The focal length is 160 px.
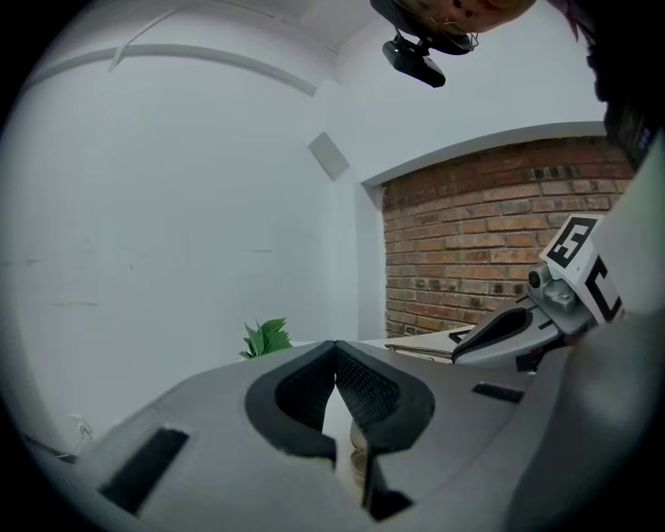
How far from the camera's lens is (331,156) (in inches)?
27.41

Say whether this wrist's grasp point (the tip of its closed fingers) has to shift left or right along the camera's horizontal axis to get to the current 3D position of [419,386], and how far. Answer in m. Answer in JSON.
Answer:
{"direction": "right", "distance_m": 0.023}

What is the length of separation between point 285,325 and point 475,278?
0.791 metres

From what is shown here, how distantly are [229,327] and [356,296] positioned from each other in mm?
541

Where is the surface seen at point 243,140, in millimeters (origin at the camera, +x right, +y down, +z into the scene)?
(-381, -533, 511)

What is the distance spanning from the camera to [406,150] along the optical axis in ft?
1.738

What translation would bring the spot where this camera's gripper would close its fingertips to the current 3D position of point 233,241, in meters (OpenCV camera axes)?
(-0.369, -0.140, 0.399)

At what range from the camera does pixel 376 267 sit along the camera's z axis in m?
0.786

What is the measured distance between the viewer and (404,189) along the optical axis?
70.3 centimetres

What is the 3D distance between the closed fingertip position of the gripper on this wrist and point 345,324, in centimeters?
68.9

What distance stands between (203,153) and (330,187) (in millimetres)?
611

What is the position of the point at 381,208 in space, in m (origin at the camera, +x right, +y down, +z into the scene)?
(0.268, -0.314, 0.813)

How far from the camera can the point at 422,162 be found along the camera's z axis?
1.740ft

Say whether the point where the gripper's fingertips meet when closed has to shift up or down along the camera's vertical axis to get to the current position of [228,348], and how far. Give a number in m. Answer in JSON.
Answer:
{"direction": "down", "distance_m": 0.251}

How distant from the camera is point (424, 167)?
613mm

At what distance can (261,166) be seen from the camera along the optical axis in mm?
569

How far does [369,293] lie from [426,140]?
2.342 feet

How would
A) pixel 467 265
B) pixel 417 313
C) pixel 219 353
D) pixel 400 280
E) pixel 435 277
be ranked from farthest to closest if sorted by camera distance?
pixel 400 280 → pixel 417 313 → pixel 435 277 → pixel 467 265 → pixel 219 353

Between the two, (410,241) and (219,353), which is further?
(410,241)

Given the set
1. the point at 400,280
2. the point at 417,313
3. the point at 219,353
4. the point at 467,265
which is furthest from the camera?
the point at 400,280

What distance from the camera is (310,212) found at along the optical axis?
2.355 feet

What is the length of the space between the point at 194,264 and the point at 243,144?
0.522m

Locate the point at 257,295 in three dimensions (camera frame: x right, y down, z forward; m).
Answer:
(-0.289, 0.115, 0.558)

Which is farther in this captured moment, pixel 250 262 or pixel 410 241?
pixel 410 241

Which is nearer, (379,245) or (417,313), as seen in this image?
(417,313)

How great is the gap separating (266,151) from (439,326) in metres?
1.096

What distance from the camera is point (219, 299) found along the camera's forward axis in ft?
1.546
